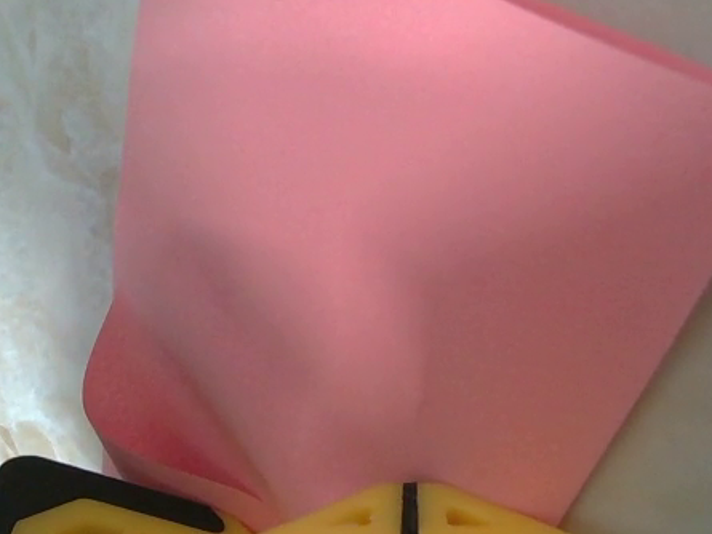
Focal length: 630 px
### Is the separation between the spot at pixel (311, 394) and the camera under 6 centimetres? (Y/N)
N

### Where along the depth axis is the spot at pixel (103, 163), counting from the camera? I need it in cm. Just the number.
13

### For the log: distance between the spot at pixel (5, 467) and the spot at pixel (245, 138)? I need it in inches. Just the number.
3

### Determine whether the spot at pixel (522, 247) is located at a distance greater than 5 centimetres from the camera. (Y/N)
Y

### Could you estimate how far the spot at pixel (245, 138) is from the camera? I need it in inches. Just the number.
4

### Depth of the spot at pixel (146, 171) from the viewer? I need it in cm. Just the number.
12

